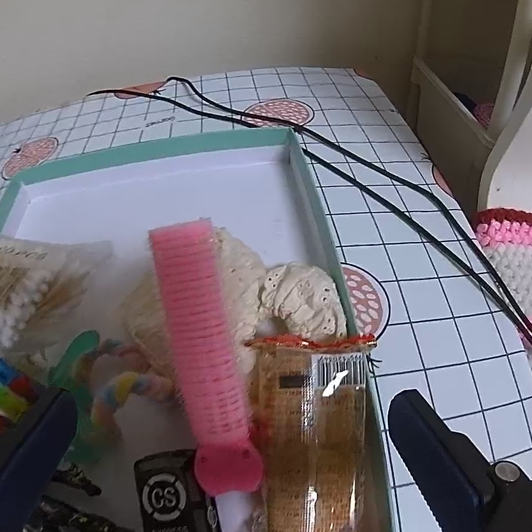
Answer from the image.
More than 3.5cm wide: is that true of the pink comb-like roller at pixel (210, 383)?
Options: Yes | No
No
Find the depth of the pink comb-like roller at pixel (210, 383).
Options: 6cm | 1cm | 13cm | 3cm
13cm
